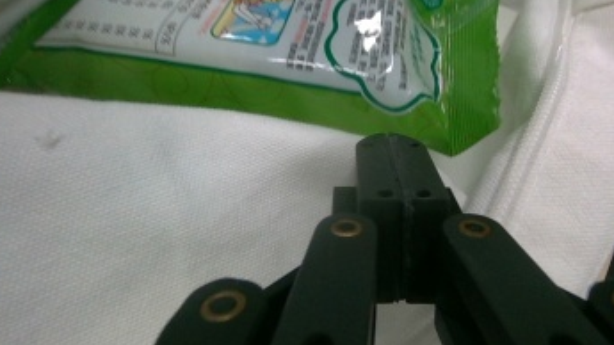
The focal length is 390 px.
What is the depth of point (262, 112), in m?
0.118
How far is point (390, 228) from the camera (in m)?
0.076
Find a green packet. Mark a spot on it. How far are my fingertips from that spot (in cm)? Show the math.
Where the fingertips would meet: pixel (383, 168), depth ≈ 11.4 cm
Green packet: pixel (312, 43), depth ≈ 11.5 cm
Forward = object depth - fingertip depth = 11.5 - 11.4 = 0.1 cm
Right of the fingertips ≈ -2.1 cm
Down from the fingertips ≈ -3.7 cm
Total distance = √(forward² + right² + down²) = √(0.1² + (-2.1)² + (-3.7)²) = 4.3 cm
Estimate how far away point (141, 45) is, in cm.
11.2
